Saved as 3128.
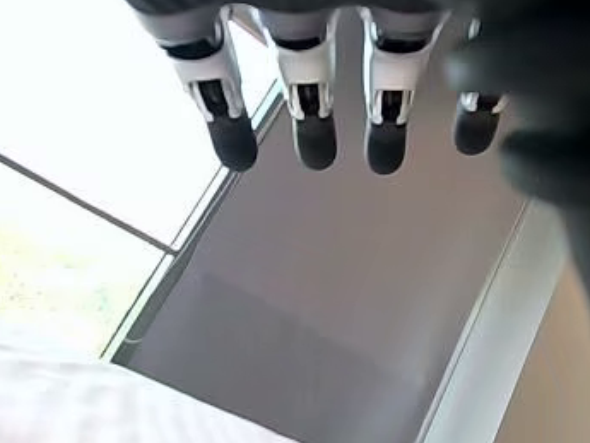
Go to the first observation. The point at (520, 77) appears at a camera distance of 62 millimetres.
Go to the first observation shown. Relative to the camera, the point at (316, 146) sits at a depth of 195 millimetres.
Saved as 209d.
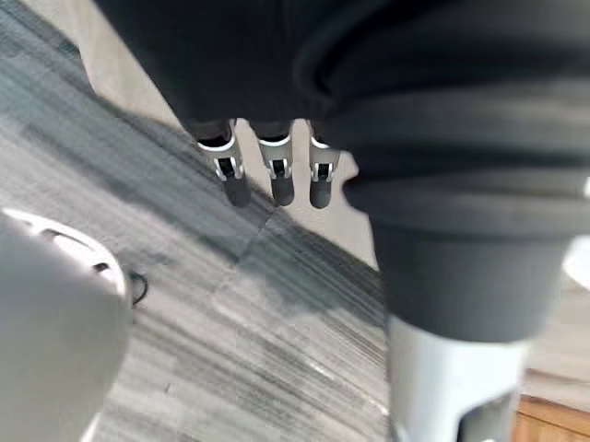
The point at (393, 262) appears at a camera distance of 71 millimetres.
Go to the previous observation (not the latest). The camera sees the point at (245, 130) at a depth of 170 millimetres.
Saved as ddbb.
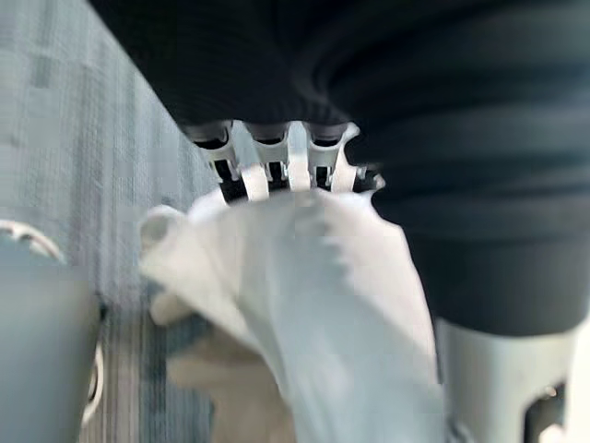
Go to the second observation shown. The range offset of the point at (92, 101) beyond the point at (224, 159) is 389 millimetres.
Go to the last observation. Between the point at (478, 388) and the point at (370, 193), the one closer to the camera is the point at (478, 388).
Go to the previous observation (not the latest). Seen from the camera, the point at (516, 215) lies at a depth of 53 millimetres.
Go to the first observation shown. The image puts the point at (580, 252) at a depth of 73 millimetres.
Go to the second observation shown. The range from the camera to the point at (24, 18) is 504 millimetres.
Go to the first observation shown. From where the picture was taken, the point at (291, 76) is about 157 millimetres away.
